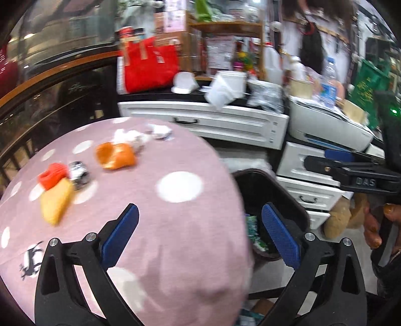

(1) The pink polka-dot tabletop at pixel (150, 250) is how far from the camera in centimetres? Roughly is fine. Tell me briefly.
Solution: Looks like 15 cm.
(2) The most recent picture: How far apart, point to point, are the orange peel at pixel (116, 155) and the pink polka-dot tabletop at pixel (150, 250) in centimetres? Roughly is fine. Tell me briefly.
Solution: The distance is about 19 cm.
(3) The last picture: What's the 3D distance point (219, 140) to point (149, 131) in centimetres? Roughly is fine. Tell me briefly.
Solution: Around 49 cm.
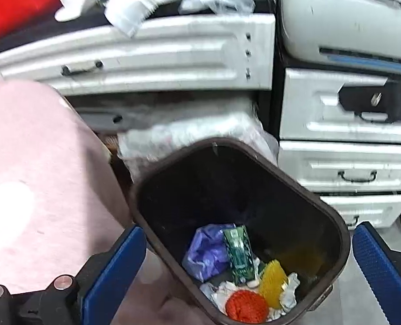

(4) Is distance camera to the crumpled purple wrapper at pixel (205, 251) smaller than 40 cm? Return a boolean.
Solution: False
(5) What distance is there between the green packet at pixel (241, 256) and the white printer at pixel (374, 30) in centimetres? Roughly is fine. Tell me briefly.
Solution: About 49 cm.
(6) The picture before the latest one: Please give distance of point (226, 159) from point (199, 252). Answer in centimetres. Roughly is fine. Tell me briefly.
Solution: That's roughly 55 cm.
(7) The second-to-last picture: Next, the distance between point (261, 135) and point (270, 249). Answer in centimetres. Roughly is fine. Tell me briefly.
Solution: Roughly 47 cm.
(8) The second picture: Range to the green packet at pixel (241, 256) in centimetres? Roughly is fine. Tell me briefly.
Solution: Maybe 52 cm.
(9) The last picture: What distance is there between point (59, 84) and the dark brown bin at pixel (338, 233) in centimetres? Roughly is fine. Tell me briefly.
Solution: Just about 63 cm.
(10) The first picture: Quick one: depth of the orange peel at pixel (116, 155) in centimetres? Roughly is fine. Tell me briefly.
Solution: 26 cm.
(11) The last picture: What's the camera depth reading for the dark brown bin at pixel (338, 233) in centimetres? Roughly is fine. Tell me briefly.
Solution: 31 cm from the camera.
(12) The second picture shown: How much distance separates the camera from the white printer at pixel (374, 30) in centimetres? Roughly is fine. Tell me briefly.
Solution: Its depth is about 34 cm.
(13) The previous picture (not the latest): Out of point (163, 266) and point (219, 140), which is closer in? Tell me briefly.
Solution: Point (163, 266), it seems.
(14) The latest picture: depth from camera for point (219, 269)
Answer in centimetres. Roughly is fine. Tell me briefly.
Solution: About 55 cm from the camera.
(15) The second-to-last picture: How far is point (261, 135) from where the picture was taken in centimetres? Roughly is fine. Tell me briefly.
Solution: The camera is 55 cm from point (261, 135).
